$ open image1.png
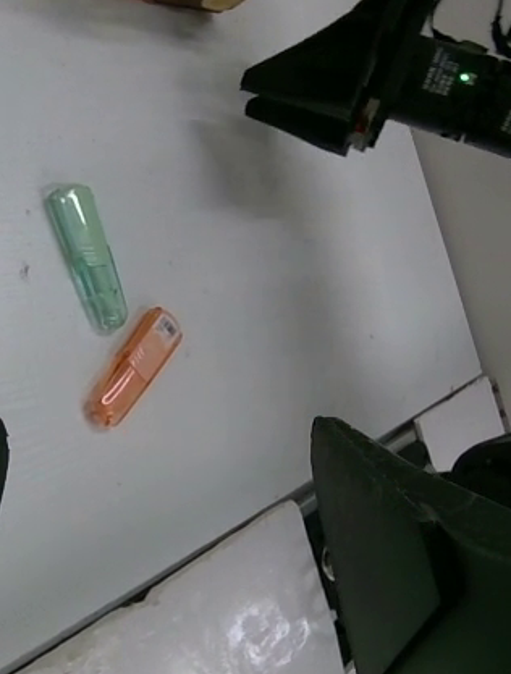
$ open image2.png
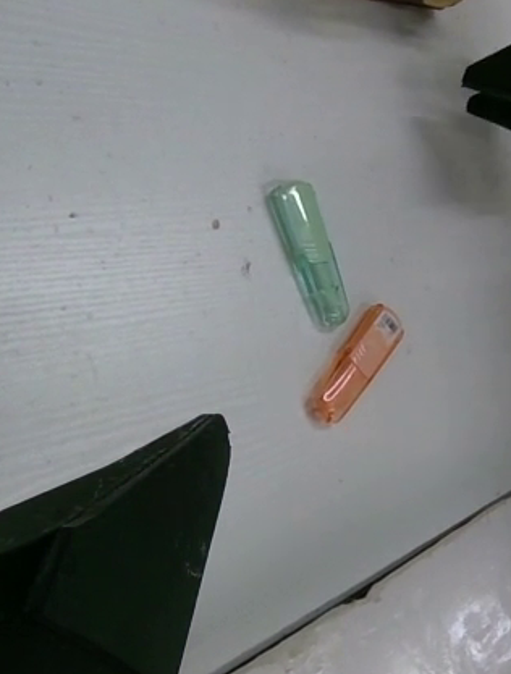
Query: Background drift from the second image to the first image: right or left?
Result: left
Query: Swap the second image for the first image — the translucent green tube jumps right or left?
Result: left
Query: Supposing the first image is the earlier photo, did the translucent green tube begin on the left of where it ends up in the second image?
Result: yes
